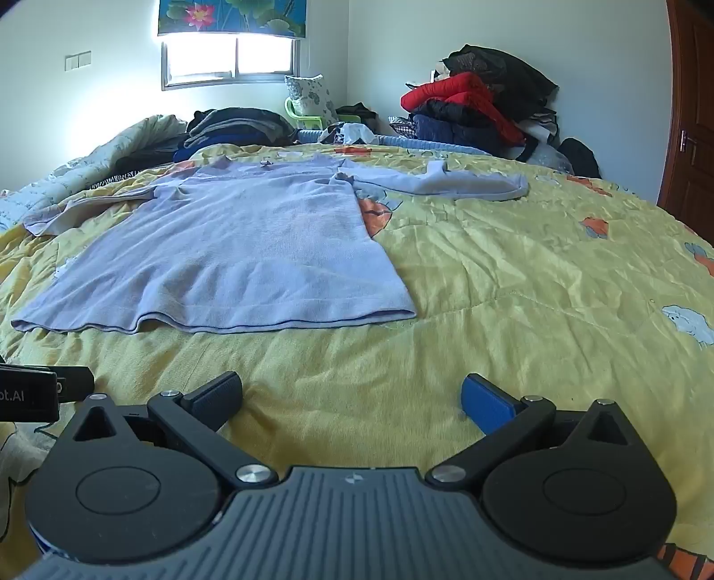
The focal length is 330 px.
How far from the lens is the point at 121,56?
3.987 feet

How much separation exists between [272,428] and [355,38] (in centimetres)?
323.1

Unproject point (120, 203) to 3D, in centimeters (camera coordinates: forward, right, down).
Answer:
(38.3, -33.3, -13.7)

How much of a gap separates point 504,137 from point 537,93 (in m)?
0.442

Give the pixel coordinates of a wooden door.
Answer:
[692,116]

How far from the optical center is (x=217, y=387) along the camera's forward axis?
110 mm

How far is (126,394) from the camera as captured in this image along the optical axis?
13.3 centimetres

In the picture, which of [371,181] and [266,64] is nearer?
[371,181]

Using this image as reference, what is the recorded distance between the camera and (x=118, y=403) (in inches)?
5.04

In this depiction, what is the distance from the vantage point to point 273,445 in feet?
0.399

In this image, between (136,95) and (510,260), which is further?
(136,95)

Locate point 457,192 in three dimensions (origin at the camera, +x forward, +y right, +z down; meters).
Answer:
(0.401, 0.139, -0.138)

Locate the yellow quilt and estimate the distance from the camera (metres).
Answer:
(513,286), 0.217 metres

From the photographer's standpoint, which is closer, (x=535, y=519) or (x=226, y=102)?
(x=535, y=519)

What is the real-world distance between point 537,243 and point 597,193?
0.503 m

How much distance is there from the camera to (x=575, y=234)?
319mm

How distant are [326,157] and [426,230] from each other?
0.351m

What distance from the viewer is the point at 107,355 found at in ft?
0.507

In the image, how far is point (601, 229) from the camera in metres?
0.347
